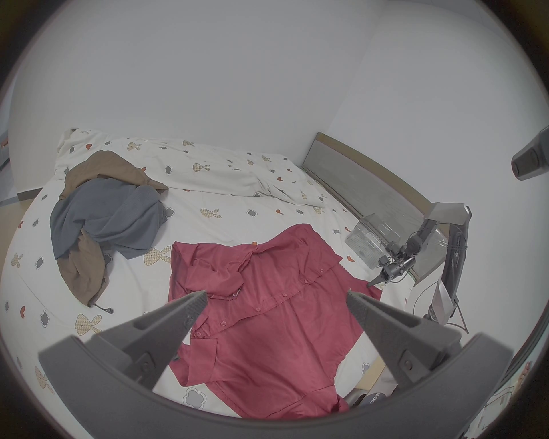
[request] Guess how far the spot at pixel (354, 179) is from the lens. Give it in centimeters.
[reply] 109.0 cm
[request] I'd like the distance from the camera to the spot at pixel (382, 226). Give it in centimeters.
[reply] 80.4 cm
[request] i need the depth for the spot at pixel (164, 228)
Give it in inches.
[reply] 16.0 in
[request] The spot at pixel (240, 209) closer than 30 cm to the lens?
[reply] nope
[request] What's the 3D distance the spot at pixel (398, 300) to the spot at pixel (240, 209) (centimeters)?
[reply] 85.6 cm
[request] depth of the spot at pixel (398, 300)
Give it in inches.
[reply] 20.5 in
